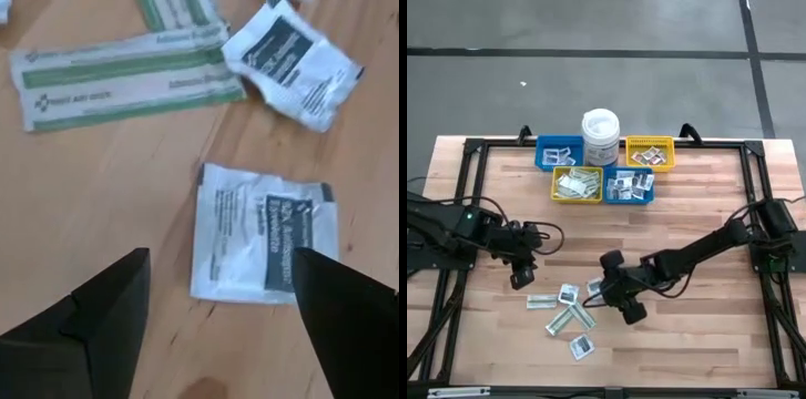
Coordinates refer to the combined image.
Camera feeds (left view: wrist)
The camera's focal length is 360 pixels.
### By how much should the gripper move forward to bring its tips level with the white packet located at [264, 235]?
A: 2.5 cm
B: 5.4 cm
A: 2.5 cm

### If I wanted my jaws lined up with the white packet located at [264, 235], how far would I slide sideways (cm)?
1.6 cm to the right

